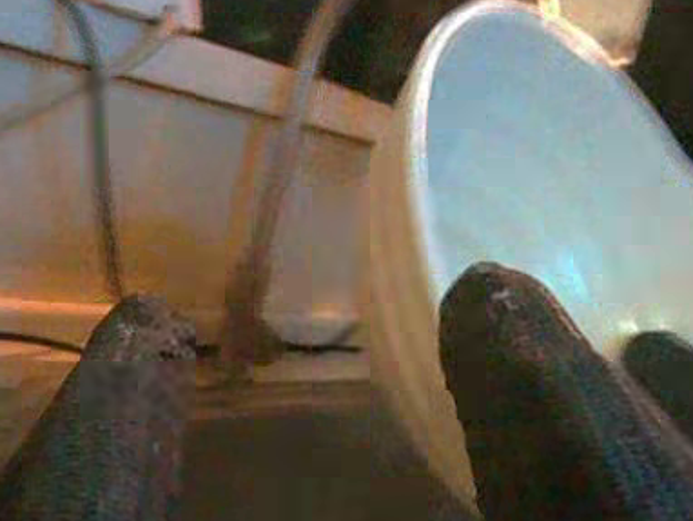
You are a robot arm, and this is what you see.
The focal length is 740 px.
Range to the bowl at (x=565, y=182)? -> About 26.0 cm from the camera.
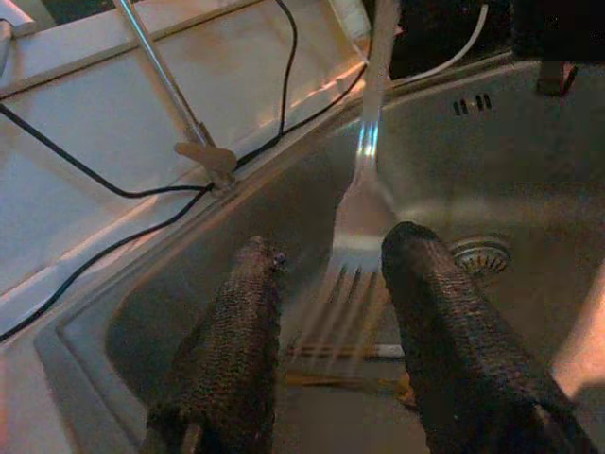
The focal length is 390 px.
Range to point (x=61, y=433)? -> About 21.6 cm from the camera.
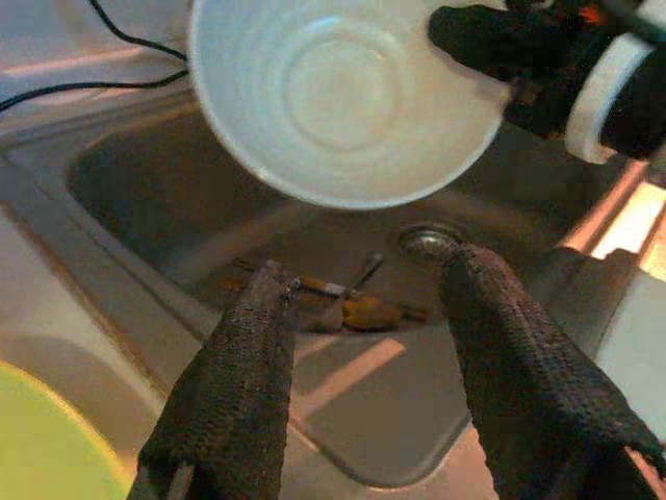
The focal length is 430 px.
Range to the drain at (x=429, y=241)? -> About 55.9 cm from the camera.
